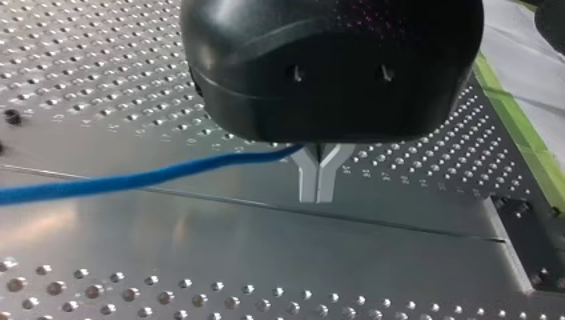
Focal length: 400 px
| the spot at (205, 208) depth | 11.6 inches |
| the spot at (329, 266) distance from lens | 11.5 inches |
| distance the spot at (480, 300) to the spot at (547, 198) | 7.5 inches |
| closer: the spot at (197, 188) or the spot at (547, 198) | the spot at (197, 188) |
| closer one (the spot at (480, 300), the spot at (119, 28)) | the spot at (480, 300) |
